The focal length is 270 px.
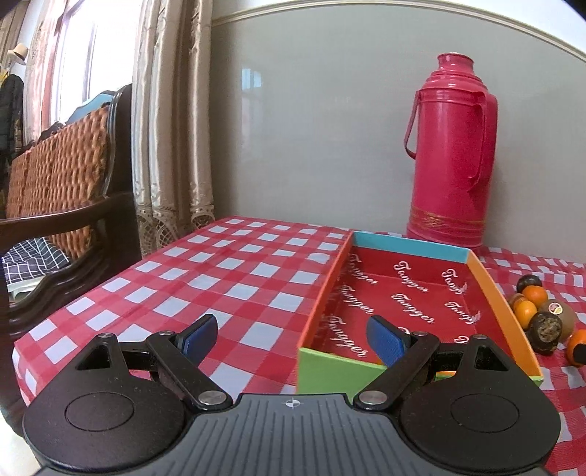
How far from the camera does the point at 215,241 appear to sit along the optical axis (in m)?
0.476

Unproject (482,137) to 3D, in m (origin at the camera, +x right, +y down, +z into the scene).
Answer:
(0.269, -0.164, 0.294)

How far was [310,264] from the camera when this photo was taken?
0.396 meters

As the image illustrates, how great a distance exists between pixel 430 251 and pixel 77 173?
93.9 cm

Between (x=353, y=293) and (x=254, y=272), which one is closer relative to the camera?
(x=353, y=293)

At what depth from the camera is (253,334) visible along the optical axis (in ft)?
0.813

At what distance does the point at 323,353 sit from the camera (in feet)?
0.477

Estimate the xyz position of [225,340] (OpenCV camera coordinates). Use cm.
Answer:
(-6.1, 8.0, 23.7)

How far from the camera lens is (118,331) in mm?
231

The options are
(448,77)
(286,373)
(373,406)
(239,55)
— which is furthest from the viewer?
(239,55)

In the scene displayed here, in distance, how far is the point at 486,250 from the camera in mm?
457

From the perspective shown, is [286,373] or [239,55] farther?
[239,55]

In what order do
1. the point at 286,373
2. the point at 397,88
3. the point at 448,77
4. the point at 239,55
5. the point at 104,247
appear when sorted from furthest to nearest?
1. the point at 104,247
2. the point at 239,55
3. the point at 397,88
4. the point at 448,77
5. the point at 286,373

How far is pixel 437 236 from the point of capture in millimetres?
401

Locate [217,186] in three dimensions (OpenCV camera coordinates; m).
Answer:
(-0.198, -0.175, 0.686)

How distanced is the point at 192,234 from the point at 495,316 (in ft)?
1.643

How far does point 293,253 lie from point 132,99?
575mm

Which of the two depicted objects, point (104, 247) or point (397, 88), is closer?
point (397, 88)

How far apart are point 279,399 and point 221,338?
19.5 cm

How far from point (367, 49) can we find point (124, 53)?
3.350ft

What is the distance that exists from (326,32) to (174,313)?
62.6 cm

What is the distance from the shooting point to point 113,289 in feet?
0.997

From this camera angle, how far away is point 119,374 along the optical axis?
6.1cm
